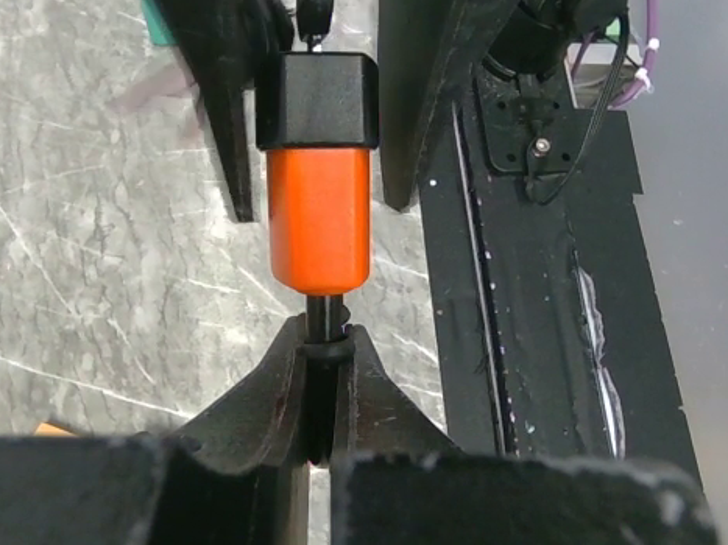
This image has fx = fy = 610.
Which is the more faraway one, pixel (214, 38) or pixel (119, 338)? pixel (119, 338)
Range to pixel (396, 240) in mm? 394 mm
Length of the straight line joining pixel (119, 338) and pixel (529, 530) in mm? 352 mm
Estimate the distance between the camera and pixel (677, 260). [mm] 418 mm
Has pixel (60, 290) got more than 700 mm of space between it and the camera? nope
